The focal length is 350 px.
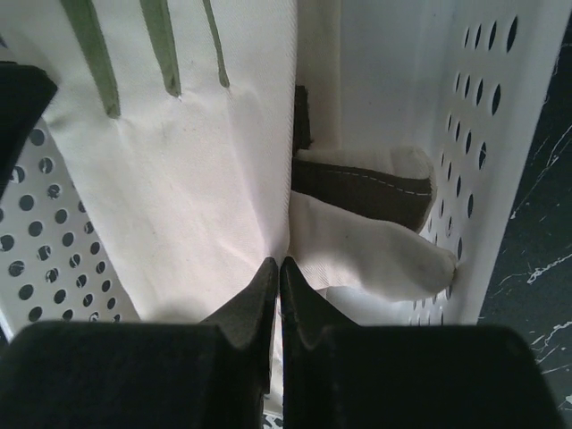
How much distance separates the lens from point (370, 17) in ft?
0.48

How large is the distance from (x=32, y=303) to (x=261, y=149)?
0.15 metres

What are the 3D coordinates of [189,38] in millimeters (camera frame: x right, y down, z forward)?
(-36, -67, 129)

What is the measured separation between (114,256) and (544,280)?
0.765 feet

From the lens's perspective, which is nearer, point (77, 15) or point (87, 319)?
point (77, 15)

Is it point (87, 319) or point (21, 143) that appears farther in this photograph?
point (87, 319)

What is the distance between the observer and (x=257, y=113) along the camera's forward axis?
0.13 metres

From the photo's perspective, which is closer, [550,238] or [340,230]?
[340,230]

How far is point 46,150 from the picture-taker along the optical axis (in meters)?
0.18

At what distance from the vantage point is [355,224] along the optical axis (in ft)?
0.43

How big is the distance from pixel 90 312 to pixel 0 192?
0.11 metres

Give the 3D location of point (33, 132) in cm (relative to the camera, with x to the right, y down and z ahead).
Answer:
(-12.9, -4.4, 17.6)

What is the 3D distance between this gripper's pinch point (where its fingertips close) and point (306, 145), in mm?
53

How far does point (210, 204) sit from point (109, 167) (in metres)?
0.05

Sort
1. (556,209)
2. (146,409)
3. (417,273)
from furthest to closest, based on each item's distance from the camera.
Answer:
(556,209)
(417,273)
(146,409)

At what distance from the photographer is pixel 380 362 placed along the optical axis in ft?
0.10

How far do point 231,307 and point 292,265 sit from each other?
0.04m

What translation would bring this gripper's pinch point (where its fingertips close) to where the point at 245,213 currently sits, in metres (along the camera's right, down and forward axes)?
(-0.017, -0.022, 0.015)

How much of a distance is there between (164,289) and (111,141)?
92 mm

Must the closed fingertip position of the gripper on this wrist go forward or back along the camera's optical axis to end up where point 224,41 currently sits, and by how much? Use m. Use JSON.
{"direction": "back", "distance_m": 0.025}

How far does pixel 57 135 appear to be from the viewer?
0.537 ft

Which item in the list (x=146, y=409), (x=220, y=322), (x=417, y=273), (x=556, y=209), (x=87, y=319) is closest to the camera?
(x=146, y=409)

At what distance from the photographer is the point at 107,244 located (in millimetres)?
199

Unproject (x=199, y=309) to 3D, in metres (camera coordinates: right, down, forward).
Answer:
(-0.053, 0.056, 0.214)

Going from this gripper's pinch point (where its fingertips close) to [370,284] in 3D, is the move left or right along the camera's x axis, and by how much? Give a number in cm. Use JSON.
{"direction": "right", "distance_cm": 3.5}

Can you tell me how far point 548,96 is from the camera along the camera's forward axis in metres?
0.14

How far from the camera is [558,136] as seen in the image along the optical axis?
14.8 cm
